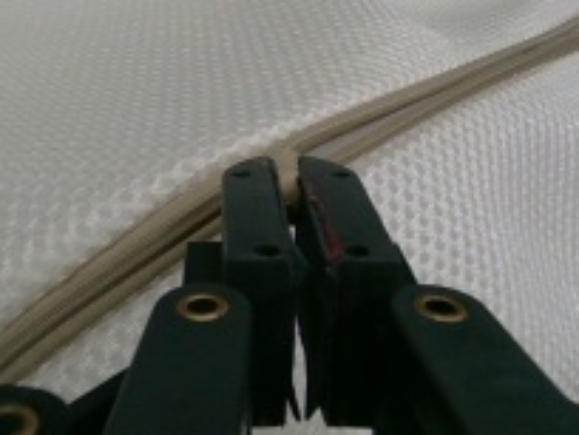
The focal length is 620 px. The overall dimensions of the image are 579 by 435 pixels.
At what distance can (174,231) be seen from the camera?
0.404 ft

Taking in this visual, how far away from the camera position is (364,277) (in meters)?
0.080

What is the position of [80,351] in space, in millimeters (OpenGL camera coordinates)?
(-37, -24, -108)

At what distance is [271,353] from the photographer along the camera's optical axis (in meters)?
0.082

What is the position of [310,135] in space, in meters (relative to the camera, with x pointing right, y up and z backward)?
(0.005, 0.021, -0.157)

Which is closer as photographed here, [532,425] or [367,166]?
[532,425]

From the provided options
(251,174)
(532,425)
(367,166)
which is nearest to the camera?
(532,425)

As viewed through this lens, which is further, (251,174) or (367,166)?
(367,166)

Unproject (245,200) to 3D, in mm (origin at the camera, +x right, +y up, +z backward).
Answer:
(-7, 3, -96)

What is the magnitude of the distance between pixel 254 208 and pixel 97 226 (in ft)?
0.135

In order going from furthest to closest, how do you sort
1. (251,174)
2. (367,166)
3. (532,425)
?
(367,166) → (251,174) → (532,425)

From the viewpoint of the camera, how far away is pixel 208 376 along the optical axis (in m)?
0.063

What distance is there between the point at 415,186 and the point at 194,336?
10.9cm

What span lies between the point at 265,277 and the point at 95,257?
0.049 meters

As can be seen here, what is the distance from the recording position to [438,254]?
0.159m

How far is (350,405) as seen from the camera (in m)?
0.083

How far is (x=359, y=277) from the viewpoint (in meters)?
0.080

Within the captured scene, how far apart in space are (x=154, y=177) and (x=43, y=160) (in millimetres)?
36

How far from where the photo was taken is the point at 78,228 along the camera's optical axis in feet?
0.382

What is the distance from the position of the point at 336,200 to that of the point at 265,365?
2.8 cm

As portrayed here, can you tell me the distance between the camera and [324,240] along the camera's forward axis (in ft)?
0.283

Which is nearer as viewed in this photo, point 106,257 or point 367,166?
point 106,257
